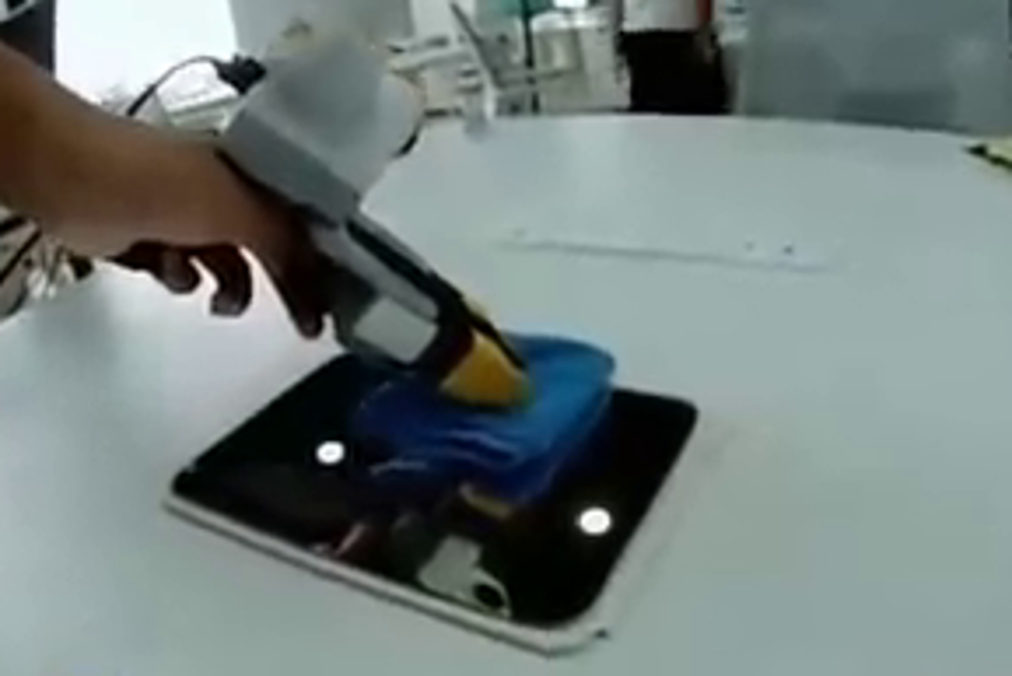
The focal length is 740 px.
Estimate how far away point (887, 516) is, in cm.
26.2
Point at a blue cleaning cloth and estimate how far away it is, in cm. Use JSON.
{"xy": [432, 443], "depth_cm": 33.5}
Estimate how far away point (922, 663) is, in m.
0.197
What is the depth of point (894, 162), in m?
0.733
